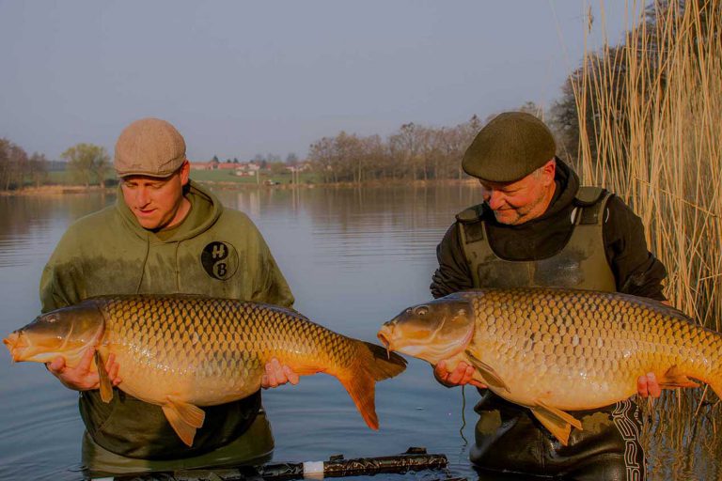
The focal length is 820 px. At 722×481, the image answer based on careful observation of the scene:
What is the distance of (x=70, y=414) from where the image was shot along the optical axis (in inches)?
225

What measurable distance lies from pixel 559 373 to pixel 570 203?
2.62 feet

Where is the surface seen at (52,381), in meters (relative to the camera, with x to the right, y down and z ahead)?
(-2.42, 1.11, 6.42)

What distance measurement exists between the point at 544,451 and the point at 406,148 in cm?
7032

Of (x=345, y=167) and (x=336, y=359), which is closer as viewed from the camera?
(x=336, y=359)

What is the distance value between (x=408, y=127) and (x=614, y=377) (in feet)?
243

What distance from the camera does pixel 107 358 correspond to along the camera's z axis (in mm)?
3115

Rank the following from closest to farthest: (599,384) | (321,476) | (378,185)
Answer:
(599,384)
(321,476)
(378,185)

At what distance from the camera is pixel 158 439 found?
3.62m

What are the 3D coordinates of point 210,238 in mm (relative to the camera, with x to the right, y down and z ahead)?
(-688, -11, 3729)

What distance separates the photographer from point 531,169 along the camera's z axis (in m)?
3.25

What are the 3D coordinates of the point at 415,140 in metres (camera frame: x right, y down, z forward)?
(4.91, -9.09, 74.25)

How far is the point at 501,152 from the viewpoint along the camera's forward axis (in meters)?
3.27

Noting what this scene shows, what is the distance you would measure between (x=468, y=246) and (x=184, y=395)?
1.35m

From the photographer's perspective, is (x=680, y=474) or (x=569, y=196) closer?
(x=569, y=196)

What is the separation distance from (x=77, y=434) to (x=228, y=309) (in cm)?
267

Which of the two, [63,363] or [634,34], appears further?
[634,34]

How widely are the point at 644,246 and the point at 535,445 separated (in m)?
0.95

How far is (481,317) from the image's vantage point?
3.07m

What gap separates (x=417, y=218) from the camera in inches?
840

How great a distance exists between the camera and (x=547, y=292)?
3072mm

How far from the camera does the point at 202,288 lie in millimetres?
3697

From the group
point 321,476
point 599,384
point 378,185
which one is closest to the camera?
point 599,384
